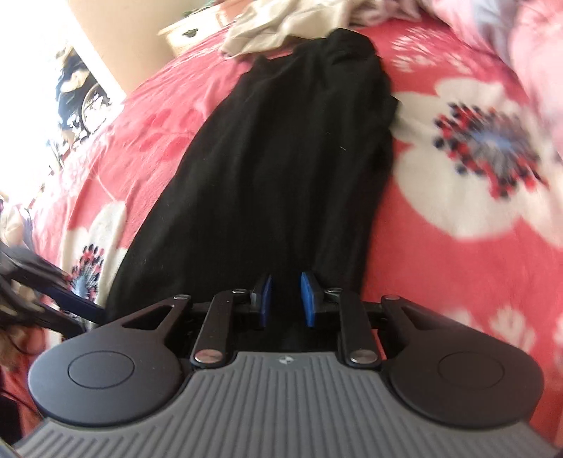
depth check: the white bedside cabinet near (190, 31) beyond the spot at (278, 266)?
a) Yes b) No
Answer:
a
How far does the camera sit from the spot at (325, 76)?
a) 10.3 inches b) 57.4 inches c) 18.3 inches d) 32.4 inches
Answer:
a
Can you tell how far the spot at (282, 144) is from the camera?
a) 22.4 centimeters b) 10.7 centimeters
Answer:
a
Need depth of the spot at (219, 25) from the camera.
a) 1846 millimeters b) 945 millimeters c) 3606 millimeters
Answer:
b
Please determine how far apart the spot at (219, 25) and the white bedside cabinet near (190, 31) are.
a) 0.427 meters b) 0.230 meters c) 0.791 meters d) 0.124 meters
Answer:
b
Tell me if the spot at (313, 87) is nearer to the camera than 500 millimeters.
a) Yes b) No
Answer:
a
